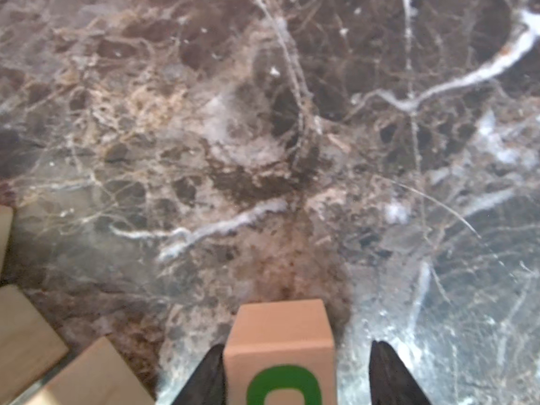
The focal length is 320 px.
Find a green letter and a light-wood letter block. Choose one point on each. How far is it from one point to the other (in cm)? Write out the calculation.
Green letter: pixel (283, 376), depth: about 8.2 cm
Light-wood letter block: pixel (280, 346), depth: about 8.3 cm
Difference across the image: about 0.7 cm
Depth difference = 8.3 - 8.2 = 0.1 cm
Distance = sqrt(difference across the image^2 + depth difference^2) = sqrt(0.7^2 + 0.1^2) = 0.7 cm
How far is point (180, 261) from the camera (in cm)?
11.2
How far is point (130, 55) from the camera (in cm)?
11.0
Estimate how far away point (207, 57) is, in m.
0.11
